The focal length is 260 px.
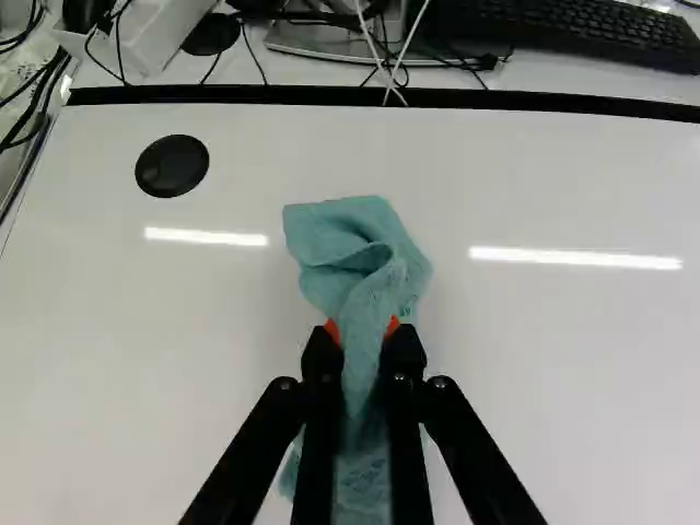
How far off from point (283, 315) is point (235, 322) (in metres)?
0.048

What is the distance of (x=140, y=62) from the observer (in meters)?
0.322

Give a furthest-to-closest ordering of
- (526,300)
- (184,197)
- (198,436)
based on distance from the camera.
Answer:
(184,197) > (526,300) > (198,436)

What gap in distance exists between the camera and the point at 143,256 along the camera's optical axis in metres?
0.281

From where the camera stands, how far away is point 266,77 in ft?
1.129

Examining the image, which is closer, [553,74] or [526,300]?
[526,300]

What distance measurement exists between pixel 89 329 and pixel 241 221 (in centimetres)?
18.2

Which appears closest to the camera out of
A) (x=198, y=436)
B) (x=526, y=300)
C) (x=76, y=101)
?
(x=198, y=436)

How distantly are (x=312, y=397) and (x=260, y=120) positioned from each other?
344 millimetres

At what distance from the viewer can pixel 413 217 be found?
297mm

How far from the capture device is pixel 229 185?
12.03 inches

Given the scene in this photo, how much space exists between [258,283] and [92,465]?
213 mm

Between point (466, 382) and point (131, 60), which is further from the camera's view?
point (131, 60)

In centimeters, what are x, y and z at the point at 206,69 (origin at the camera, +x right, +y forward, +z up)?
(-20.8, 34.8, 27.4)

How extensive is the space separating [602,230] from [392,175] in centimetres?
24.8

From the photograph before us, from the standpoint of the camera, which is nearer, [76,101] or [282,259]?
[282,259]

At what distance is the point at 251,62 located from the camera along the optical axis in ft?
1.146

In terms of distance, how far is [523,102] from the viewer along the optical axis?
0.342 m

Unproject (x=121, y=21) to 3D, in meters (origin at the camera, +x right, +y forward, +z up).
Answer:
(-0.286, 0.297, 0.302)

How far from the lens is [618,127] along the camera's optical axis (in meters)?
0.330

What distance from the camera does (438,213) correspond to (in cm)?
29.8

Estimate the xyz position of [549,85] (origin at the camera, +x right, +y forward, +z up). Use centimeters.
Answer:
(25.5, 34.2, 24.9)

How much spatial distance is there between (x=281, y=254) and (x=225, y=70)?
0.908 feet
